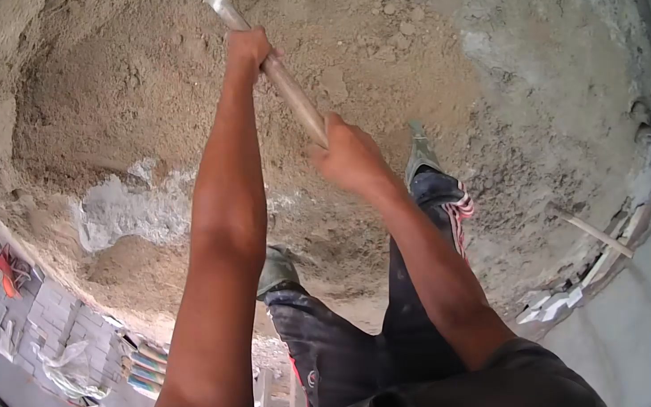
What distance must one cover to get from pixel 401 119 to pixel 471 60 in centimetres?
38.3

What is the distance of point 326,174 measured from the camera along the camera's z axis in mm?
346

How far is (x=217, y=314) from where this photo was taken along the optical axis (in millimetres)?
201

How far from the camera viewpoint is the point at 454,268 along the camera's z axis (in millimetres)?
294

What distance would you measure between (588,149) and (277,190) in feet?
4.613

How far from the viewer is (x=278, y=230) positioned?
0.817 meters

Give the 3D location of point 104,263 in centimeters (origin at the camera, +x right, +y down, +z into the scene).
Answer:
(-106.9, 31.4, 98.1)

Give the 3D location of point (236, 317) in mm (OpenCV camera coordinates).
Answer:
(-77, 99, 214)

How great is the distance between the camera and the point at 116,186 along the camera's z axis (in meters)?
0.762

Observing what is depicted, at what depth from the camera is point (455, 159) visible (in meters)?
0.938

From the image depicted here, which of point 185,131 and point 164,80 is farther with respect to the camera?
point 185,131

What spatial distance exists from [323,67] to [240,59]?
0.289 metres

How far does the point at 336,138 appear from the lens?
33.9cm

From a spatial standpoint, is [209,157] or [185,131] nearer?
[209,157]

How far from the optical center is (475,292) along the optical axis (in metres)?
0.290

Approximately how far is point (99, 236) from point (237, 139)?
83.6 cm

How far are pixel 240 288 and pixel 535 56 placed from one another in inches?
40.32

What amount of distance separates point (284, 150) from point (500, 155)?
830 mm

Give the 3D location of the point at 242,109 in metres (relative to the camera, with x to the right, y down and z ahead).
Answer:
(-0.107, -0.118, 0.323)

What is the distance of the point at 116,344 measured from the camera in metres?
1.961

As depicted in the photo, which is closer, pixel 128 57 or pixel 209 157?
pixel 209 157
